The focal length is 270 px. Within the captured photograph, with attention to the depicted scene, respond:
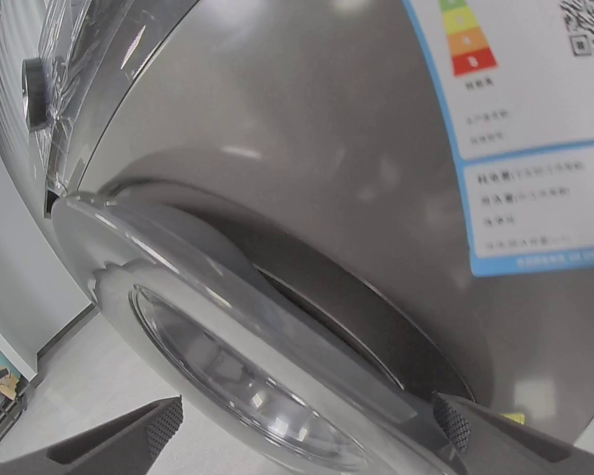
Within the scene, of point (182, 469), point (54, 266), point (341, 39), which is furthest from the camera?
point (54, 266)

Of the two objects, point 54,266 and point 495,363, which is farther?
point 54,266

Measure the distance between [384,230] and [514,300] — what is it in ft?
0.17

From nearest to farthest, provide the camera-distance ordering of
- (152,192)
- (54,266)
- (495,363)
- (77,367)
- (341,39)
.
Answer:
(341,39) → (495,363) → (152,192) → (77,367) → (54,266)

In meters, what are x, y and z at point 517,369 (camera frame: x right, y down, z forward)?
(0.096, 0.055, 0.086)

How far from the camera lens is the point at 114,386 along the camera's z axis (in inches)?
47.92

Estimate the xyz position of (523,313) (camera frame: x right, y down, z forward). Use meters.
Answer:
(0.080, 0.025, 0.074)

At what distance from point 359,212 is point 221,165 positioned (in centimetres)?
5.9

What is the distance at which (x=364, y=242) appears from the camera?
9.4 centimetres

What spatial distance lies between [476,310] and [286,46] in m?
0.11

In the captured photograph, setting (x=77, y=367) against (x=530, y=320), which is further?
(x=77, y=367)

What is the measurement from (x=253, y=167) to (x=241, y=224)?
33mm

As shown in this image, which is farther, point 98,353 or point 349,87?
point 98,353

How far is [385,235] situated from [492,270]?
0.04 m

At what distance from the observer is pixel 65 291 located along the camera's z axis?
2621 millimetres

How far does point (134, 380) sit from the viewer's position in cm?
119.5

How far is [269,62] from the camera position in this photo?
74 mm

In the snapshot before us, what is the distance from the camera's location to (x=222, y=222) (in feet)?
0.43

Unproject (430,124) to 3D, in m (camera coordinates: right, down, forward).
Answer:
(0.034, -0.030, 0.063)

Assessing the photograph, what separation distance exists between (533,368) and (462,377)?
0.110 ft

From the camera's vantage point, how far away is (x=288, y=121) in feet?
0.27

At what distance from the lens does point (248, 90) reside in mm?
82

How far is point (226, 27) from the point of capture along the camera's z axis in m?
0.07
